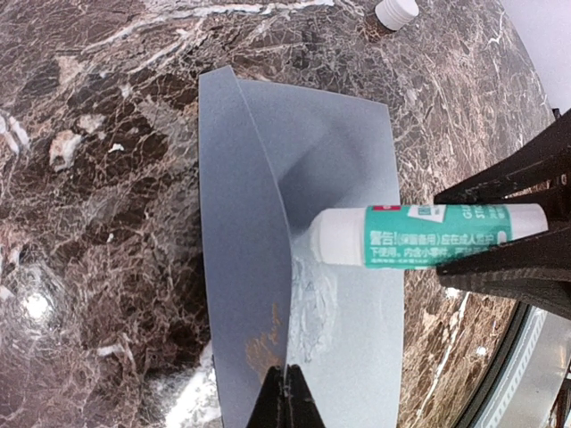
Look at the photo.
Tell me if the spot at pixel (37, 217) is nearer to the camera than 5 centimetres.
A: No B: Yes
A
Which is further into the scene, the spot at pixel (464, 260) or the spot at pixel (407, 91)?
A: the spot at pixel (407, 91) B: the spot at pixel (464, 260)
A
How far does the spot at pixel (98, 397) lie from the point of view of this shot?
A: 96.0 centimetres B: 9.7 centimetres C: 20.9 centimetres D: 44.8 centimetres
B
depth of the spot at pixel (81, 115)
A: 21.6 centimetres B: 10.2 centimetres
B
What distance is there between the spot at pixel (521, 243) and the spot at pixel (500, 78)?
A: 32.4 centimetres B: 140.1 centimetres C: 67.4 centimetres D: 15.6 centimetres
A
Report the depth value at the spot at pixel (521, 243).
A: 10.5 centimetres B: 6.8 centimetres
B
